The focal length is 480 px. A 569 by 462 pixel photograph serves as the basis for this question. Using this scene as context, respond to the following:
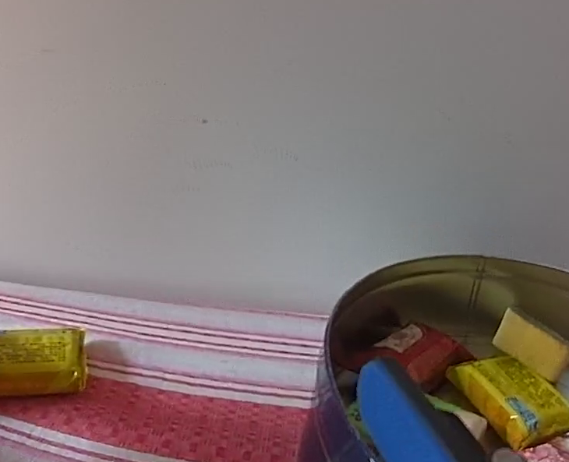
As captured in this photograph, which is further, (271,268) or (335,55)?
(271,268)

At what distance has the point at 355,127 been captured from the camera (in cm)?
32.2

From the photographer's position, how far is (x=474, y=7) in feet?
0.952

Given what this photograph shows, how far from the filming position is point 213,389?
0.267 metres

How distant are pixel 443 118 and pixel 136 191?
0.227 m

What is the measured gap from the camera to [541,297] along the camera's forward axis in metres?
0.313

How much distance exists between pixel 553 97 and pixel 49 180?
390 mm

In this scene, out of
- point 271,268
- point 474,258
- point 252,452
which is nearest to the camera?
point 252,452

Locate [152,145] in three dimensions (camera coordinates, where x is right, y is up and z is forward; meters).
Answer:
(-0.092, 0.061, 0.327)

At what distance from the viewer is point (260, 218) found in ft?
1.129

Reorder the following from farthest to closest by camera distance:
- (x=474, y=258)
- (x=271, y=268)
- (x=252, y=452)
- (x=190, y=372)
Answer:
(x=271, y=268) → (x=474, y=258) → (x=190, y=372) → (x=252, y=452)

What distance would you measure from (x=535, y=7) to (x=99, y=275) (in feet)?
1.294

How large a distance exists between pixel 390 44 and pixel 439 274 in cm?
15.3

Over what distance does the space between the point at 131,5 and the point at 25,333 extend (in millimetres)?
227

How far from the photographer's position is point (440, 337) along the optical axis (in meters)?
0.282

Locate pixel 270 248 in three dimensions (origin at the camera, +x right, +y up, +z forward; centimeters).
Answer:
(-1.0, -1.2, 35.2)

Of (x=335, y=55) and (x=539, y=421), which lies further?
(x=335, y=55)

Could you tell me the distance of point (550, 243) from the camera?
1.140ft

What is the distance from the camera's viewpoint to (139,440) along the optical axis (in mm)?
218

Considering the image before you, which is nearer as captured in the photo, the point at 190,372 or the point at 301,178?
the point at 190,372

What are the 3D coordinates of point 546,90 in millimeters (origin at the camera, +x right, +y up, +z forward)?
(201, 98, 308)

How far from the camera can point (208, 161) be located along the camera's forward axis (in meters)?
0.331

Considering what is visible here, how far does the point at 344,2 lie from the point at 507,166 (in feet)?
0.537
